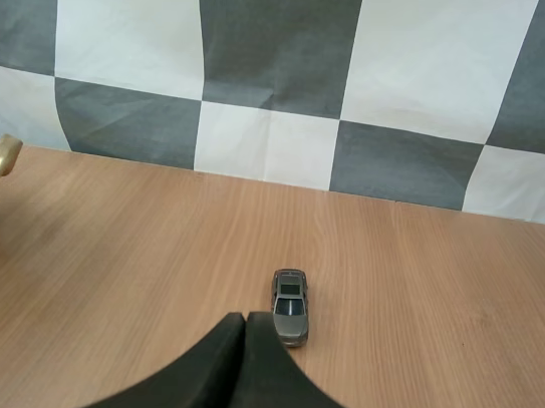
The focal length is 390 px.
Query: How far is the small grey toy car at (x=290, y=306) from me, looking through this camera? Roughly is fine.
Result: ~27 centimeters
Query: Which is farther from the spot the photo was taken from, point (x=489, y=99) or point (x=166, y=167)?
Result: point (x=166, y=167)
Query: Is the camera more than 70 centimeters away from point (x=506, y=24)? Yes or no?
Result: no
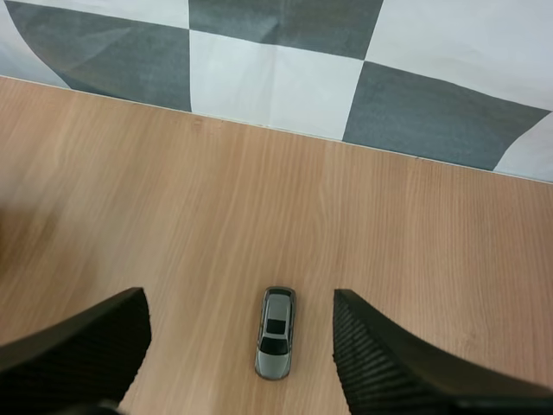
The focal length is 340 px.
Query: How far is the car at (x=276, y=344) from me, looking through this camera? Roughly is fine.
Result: ~24 centimeters
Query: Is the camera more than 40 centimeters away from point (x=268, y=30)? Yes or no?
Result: no
